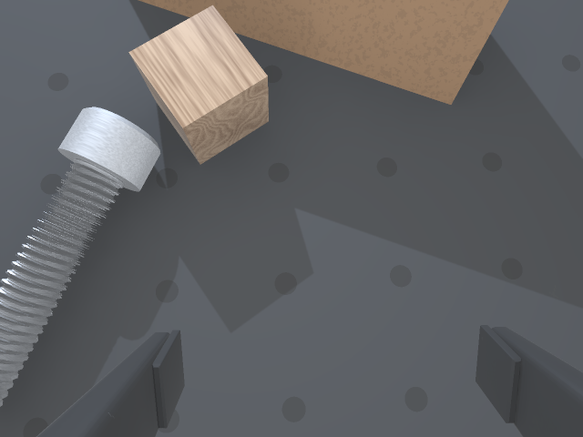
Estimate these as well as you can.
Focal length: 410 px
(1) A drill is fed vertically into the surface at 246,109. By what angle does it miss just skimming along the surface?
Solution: Roughly 0 deg
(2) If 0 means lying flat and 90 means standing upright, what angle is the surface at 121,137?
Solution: Roughly 30 deg
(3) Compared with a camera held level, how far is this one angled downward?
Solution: Roughly 77 deg
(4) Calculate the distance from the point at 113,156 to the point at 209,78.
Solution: Roughly 4.2 cm
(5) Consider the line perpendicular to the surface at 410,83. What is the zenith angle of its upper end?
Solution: Roughly 57 deg
